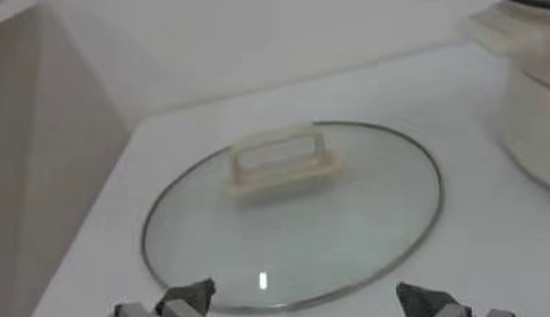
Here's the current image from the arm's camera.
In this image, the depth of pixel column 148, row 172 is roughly five hundred sixty-five millimetres.
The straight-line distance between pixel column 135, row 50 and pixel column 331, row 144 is three hundred fifty-one millimetres.
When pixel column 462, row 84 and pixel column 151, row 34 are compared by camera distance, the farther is pixel column 151, row 34.
